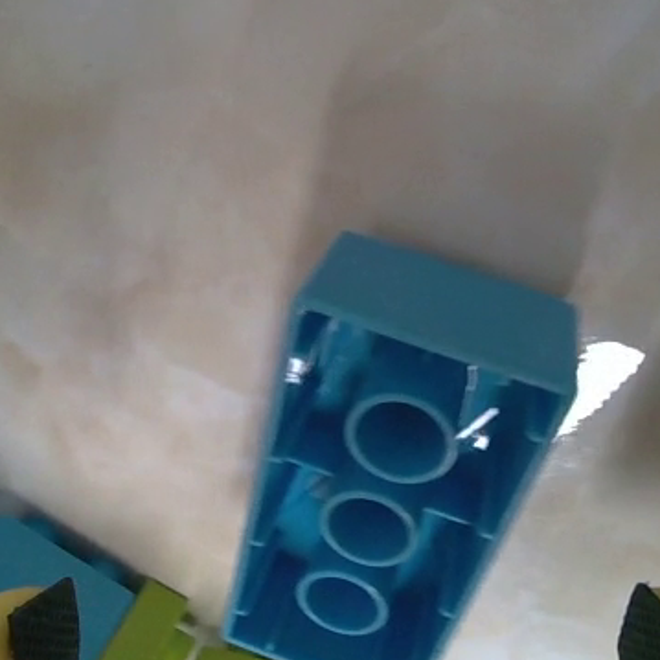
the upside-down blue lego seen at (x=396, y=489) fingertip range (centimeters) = 2
